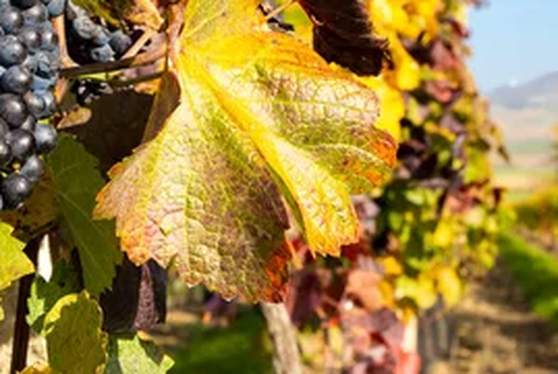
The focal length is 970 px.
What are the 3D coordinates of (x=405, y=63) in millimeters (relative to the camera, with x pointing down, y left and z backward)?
(-447, -458, -3494)

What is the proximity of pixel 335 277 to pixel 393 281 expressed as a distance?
1475mm

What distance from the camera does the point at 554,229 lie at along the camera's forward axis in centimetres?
4141

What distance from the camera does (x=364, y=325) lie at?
408 cm

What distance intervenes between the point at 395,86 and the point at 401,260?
2.06 meters

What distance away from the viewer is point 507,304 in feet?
70.5

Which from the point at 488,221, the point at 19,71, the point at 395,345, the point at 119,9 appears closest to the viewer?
the point at 19,71

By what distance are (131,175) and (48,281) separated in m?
0.24

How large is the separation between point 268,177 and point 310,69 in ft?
0.28

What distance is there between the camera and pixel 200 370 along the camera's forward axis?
1124cm

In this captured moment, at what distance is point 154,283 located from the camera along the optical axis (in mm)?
872

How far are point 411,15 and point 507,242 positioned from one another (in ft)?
130

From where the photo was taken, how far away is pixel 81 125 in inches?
33.8

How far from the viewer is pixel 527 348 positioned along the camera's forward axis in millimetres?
14448

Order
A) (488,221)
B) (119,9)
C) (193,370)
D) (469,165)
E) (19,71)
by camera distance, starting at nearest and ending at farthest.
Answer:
(19,71) < (119,9) < (469,165) < (488,221) < (193,370)

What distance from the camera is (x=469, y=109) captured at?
5.99 meters

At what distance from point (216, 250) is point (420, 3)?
2.83 metres

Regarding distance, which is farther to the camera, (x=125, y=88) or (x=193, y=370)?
(x=193, y=370)

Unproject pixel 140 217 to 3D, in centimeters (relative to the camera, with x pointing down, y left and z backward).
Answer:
(2, 9, -65)

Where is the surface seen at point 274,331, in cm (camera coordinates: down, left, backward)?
(35, 1, -234)

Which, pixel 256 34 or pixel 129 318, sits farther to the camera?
pixel 129 318

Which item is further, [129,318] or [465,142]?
[465,142]
